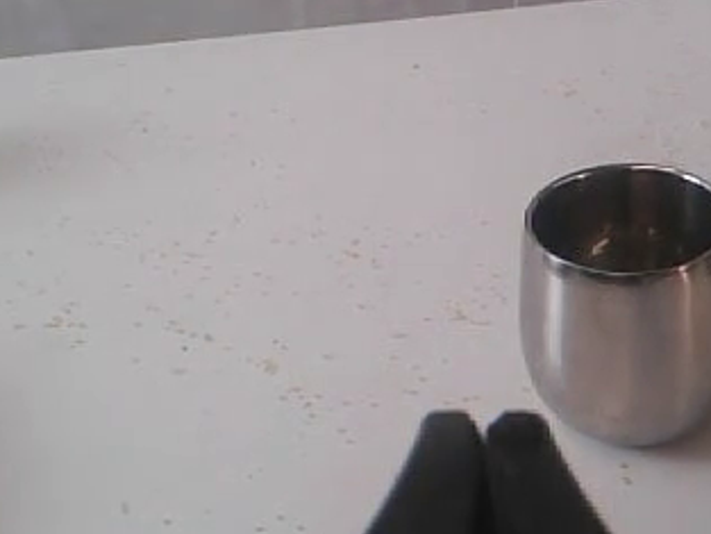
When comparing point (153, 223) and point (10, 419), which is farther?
point (153, 223)

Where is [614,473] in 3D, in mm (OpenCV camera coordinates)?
(83, 66, 359)

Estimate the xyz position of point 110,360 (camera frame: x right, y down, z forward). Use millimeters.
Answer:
(-93, 35, 447)

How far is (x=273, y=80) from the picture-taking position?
66.6cm

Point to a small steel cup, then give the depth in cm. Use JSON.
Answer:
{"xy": [628, 303], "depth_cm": 32.8}

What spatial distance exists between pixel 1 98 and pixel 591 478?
476 millimetres

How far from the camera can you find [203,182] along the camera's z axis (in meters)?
0.562

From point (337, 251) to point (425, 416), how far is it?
0.119 m

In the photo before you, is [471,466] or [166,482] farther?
[166,482]

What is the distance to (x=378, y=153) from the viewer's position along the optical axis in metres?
0.565

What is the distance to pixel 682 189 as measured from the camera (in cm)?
36.4

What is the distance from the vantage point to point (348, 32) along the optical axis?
0.718m

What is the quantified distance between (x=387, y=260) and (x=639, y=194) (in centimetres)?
13.4

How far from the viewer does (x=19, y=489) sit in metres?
0.393

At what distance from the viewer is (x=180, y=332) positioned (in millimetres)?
455

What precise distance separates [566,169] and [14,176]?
28.4cm

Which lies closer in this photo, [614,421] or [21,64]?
[614,421]

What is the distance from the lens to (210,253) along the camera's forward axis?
50.4 cm
